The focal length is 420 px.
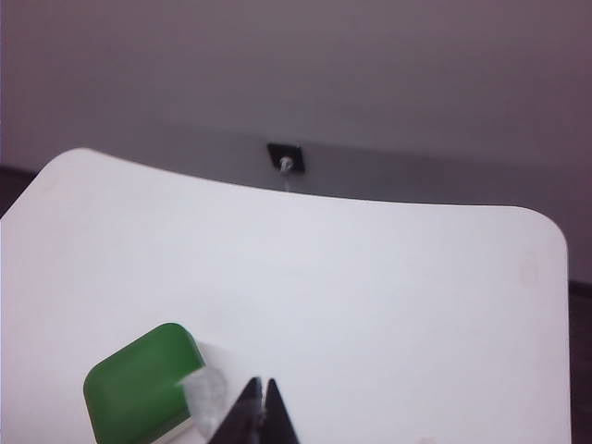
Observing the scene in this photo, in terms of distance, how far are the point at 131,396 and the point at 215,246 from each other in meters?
0.20

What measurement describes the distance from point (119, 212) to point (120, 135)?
0.76 meters

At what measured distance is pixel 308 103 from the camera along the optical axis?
2.905 feet

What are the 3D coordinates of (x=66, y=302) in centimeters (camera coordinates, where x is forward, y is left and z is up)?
(50.4, 28.0, -9.7)

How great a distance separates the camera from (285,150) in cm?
103.2

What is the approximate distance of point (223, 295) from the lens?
0.47 meters

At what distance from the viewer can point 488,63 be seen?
0.68 m

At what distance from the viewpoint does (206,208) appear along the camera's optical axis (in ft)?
1.83

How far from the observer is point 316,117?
2.983ft

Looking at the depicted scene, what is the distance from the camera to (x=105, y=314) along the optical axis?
19.09 inches

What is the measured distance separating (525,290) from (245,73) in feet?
2.24

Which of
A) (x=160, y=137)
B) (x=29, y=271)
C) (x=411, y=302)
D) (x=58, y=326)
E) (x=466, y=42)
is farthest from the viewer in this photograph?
(x=160, y=137)

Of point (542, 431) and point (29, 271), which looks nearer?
point (542, 431)

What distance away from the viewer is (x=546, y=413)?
13.94 inches

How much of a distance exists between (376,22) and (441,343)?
1.734 feet

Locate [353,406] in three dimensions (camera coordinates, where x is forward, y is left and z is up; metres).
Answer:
(0.383, -0.048, -0.168)

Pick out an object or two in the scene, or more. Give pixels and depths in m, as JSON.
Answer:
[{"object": "bench", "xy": [370, 278], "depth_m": 0.456}, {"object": "foam mahjong", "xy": [140, 383], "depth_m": 0.366}, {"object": "black wall fitting", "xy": [285, 157], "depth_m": 1.056}]

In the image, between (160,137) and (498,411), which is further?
(160,137)
